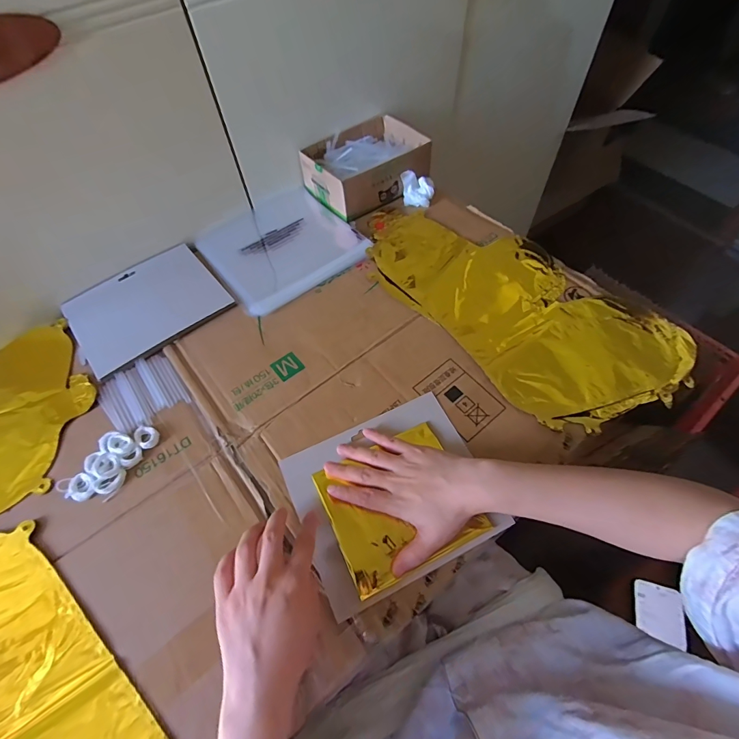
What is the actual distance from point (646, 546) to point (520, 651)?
0.200 m

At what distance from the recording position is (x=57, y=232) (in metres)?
0.546

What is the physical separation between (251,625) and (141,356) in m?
0.360

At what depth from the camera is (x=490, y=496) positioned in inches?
14.38

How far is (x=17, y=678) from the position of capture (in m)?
0.332

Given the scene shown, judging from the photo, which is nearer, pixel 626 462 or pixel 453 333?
pixel 453 333

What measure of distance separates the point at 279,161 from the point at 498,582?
738 mm

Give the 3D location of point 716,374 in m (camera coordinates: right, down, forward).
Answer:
(0.746, 0.011, 0.836)

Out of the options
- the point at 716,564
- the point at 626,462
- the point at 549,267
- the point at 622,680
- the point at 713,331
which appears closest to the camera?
the point at 716,564

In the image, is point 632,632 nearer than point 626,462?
Yes

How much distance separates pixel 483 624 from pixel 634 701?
0.162 meters

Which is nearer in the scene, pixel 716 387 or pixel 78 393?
pixel 78 393

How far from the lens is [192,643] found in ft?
1.123

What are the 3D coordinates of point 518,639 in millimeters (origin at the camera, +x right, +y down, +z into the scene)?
(171, 310, 446)

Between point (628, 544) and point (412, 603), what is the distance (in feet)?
0.671

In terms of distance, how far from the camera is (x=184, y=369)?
494 mm

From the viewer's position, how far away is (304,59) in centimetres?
61.4

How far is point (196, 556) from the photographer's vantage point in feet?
1.235

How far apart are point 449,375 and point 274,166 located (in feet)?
1.590

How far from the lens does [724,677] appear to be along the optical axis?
27.5 cm

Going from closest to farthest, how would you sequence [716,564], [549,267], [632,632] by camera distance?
[716,564] → [632,632] → [549,267]

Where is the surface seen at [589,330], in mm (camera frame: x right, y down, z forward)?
(285, -50, 503)

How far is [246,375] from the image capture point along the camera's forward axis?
1.594 ft
